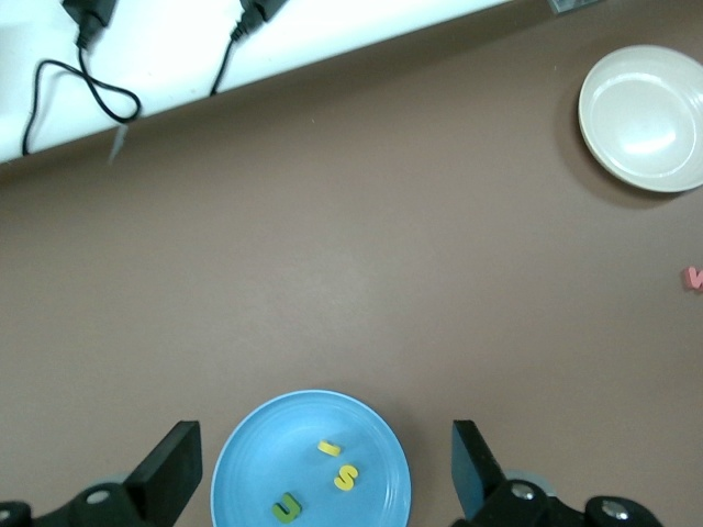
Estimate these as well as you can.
Along the gripper's pointing direction, how far is the fingertip plane from the blue plate seen at column 271, row 458?
[A] 40.4 cm [B] 26.5 cm
Answer:
B
To aim at the blue plate seen at column 271, row 458, where should the TCP go, across and up or down?
[A] right 7.7 cm, down 16.0 cm [B] left 7.7 cm, down 16.0 cm [C] left 7.7 cm, up 16.0 cm [D] right 7.7 cm, up 16.0 cm
Answer:
B
